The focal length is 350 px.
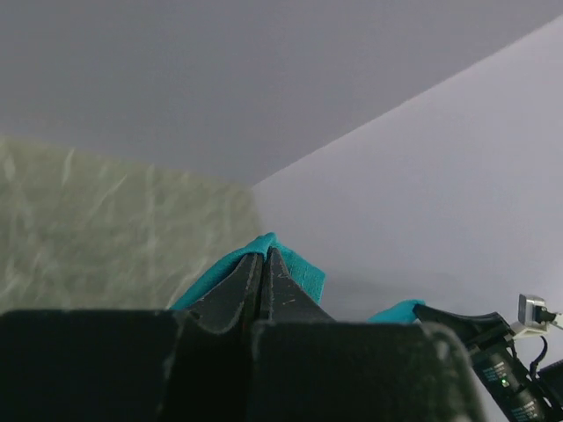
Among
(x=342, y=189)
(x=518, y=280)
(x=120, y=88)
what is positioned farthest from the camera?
(x=342, y=189)

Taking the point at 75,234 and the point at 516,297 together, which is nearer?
the point at 75,234

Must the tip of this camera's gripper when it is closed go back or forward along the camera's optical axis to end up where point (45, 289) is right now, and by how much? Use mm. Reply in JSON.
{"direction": "forward", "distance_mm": 265}

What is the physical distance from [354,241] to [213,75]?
504 millimetres

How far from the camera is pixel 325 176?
0.866 meters

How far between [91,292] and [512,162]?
77.8 cm

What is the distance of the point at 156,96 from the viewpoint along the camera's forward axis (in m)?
0.489

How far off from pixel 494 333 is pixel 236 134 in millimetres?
539

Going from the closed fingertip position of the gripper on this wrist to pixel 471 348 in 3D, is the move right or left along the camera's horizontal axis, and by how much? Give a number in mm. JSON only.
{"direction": "right", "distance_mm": 277}

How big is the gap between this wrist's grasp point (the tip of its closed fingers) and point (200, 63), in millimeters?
392

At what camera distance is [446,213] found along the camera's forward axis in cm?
73.0

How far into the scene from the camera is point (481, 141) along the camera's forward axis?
0.705m

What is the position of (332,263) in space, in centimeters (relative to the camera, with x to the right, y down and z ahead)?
(12.7, 12.3, 84.5)

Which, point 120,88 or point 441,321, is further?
point 441,321

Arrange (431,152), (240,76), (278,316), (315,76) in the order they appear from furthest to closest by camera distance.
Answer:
(431,152)
(315,76)
(240,76)
(278,316)

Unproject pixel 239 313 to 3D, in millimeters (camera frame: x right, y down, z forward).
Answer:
(-9, 23, 78)

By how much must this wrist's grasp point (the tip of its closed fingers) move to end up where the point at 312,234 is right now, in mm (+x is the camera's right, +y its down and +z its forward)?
(88, 36, 725)

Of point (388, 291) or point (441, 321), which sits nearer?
point (441, 321)

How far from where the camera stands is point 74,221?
481 millimetres

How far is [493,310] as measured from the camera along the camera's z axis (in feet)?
2.231

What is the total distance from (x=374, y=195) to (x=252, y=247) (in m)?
0.706

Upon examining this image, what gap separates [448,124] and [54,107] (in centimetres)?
72.0

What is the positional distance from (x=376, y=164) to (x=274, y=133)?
0.857 feet

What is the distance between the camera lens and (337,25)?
47.8 centimetres

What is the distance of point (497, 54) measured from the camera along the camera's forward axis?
2.290 ft

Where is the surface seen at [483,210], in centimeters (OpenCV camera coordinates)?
(41.5, -0.6, 69.8)

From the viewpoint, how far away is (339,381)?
0.030 meters
